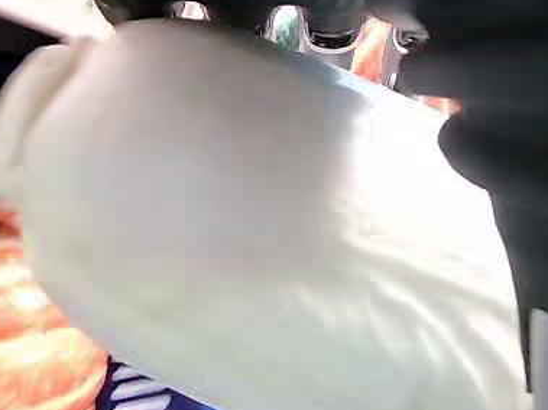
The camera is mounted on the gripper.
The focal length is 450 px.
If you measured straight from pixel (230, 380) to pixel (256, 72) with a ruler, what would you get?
0.07 meters

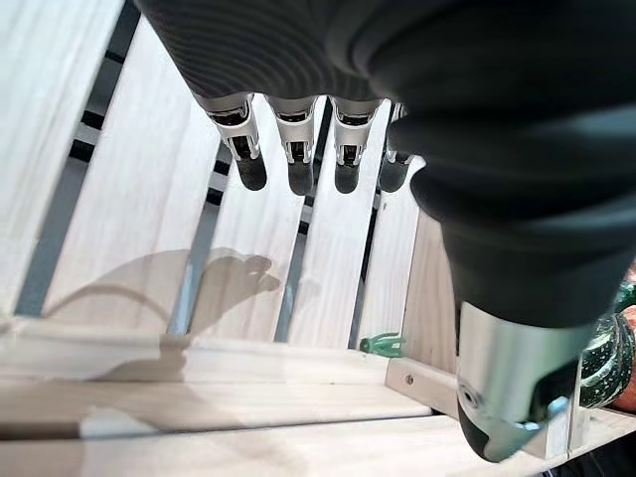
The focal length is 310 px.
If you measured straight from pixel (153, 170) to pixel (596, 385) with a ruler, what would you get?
0.37 meters

